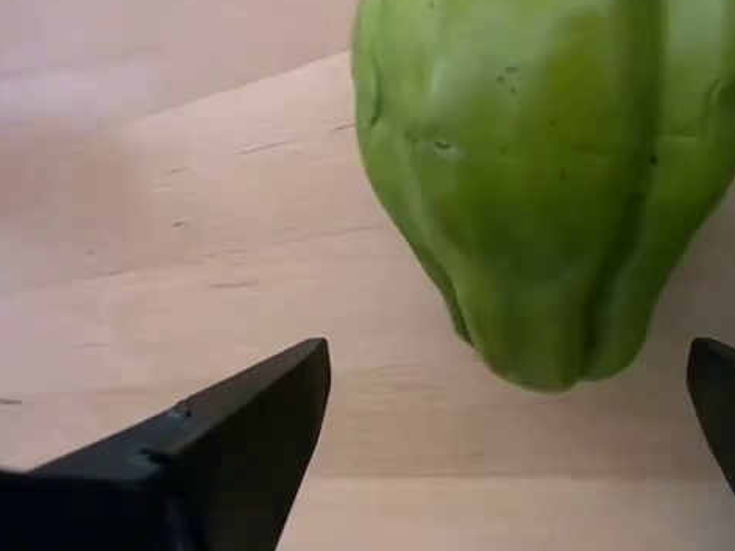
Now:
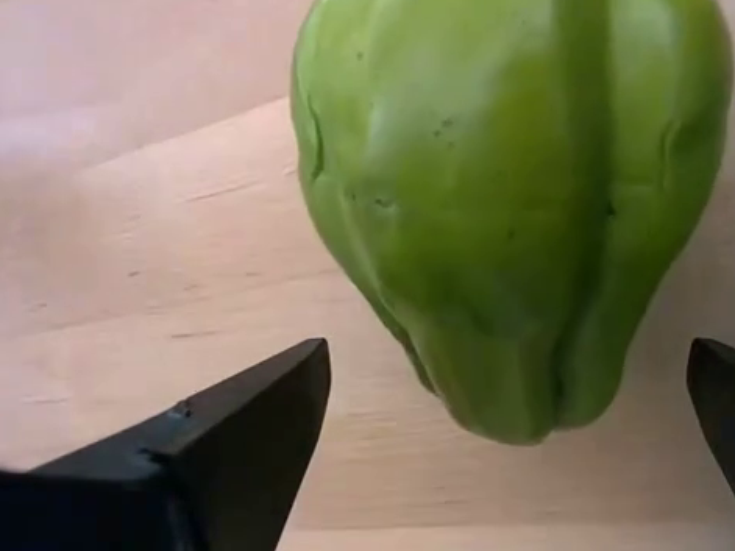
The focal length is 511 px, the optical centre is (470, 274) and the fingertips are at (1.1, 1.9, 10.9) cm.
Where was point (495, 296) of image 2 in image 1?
[542, 239]
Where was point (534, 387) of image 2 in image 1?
[567, 336]
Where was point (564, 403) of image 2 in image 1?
[593, 354]
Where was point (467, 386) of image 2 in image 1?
[503, 332]
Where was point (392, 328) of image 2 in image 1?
[433, 274]
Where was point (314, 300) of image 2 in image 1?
[349, 255]
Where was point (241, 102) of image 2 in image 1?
[290, 59]
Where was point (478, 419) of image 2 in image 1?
[511, 366]
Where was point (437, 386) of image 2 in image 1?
[473, 332]
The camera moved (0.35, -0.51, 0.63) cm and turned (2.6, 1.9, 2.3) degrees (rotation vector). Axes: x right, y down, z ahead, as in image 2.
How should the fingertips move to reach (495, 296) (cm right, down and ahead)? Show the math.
In image 1: (542, 239)
Lens distortion: small
Corrected for the turn = (542, 239) rotated by (-2.6, -1.9, -2.3) degrees = (524, 260)
Parallax in y = 260 - 296 = -36 px
Pixels from centre = 260 - 274 = -14 px
Depth = (focal length * move down - pixels from centre * move ahead) / parallax = (511 * (-0.51) - (-14) * 0.63) / (-36) = (-260.61 - (-8.82)) / (-36) = -251.79 / (-36) = 7.0 cm
Right of the camera = (x - centre x) * depth / focal length = (495 - 470) * 7.0 / 511 = 0.3 cm
Down from the camera = (y - centre y) * depth / focal length = (296 - 274) * 7.0 / 511 = 0.3 cm
From the fingertips = (right, down, depth) - fingertips = (0.3, 0.3, 7.0) - (1.1, 1.9, 10.9) = (-0.8, -1.6, -3.9) cm
Is that point where the fingertips would close? no
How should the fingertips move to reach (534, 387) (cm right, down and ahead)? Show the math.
In image 1: (567, 336)
Lens distortion: small
Corrected for the turn = (567, 336) rotated by (-2.6, -1.9, -2.3) degrees = (553, 356)
Parallax in y = 356 - 387 = -31 px
Pixels from centre = 356 - 274 = 82 px
Depth = (focal length * move down - pixels from centre * move ahead) / parallax = (511 * (-0.51) - 82 * 0.63) / (-31) = (-260.61 - 51.66) / (-31) = -312.27 / (-31) = 10.1 cm
Right of the camera = (x - centre x) * depth / focal length = (534 - 470) * 10.1 / 511 = 1.3 cm
Down from the camera = (y - centre y) * depth / focal length = (387 - 274) * 10.1 / 511 = 2.2 cm
From the fingertips = (right, down, depth) - fingertips = (1.3, 2.2, 10.1) - (1.1, 1.9, 10.9) = (0.2, 0.3, -0.8) cm
Is that point where the fingertips would close? yes
